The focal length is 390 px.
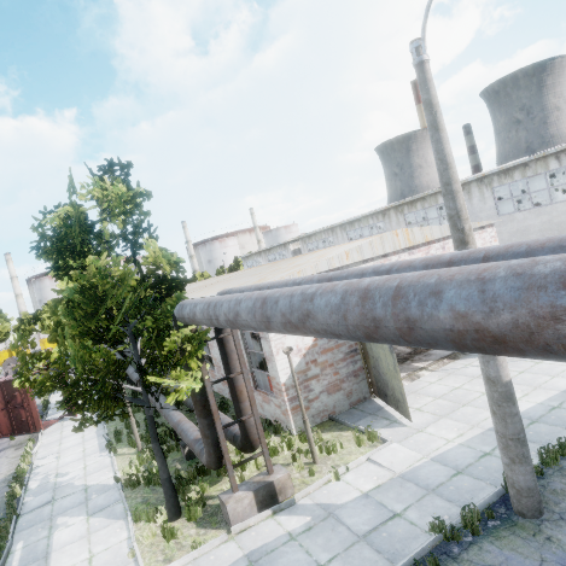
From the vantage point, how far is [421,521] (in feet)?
26.3

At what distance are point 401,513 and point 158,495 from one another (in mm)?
6770

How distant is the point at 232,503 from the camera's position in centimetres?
891

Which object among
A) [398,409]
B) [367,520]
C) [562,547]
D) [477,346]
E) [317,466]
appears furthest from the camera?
[398,409]

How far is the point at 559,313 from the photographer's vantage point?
2.00 metres

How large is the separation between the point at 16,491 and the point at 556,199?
157 feet

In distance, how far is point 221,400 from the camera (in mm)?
17315

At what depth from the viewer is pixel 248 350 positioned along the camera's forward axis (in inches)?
589

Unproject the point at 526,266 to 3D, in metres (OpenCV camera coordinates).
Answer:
(1.32, -0.09, 2.24)

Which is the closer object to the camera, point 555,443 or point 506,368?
point 506,368

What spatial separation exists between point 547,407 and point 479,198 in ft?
70.7

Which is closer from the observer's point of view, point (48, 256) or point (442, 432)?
point (48, 256)

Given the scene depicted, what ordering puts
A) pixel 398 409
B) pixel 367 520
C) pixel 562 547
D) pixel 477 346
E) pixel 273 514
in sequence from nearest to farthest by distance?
pixel 477 346 → pixel 562 547 → pixel 367 520 → pixel 273 514 → pixel 398 409

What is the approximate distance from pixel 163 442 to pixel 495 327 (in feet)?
48.4

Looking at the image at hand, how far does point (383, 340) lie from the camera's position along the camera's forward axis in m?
3.22

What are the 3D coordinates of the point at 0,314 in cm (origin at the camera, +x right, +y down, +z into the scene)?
(-5472, 615, 6993)

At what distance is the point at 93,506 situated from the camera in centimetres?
1111

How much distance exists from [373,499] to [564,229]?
24.0 meters

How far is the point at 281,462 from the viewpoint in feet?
37.3

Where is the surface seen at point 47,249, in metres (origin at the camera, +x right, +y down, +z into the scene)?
(-5.54, -0.78, 8.59)

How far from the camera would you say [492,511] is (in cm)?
771

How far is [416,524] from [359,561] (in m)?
1.45
